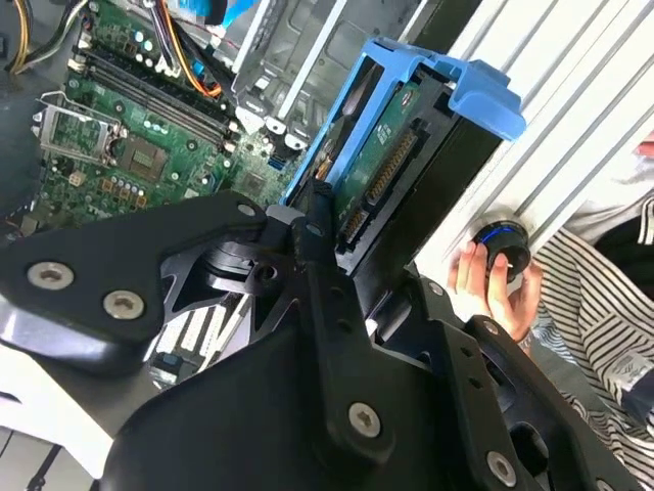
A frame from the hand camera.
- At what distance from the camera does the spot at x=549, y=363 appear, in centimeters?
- 85.2 cm
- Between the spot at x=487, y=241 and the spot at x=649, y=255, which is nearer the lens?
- the spot at x=487, y=241
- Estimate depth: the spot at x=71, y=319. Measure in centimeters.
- 6.0 cm
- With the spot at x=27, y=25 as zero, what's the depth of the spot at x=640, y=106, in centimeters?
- 7.8 cm
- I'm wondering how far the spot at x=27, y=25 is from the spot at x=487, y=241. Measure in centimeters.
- 47.8 cm
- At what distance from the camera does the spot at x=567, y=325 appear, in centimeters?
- 72.5 cm
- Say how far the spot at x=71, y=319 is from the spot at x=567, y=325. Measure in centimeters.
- 82.9 cm
